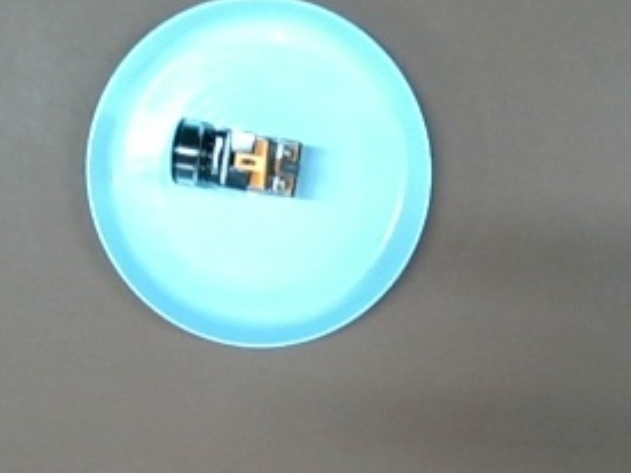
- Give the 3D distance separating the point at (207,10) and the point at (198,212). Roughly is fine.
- roughly 10 centimetres
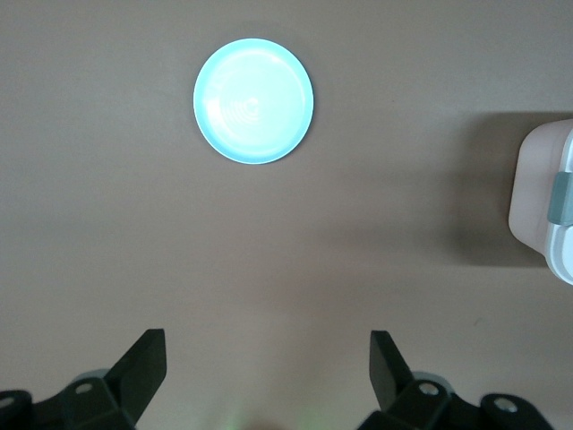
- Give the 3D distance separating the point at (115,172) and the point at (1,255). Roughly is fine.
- roughly 27 centimetres
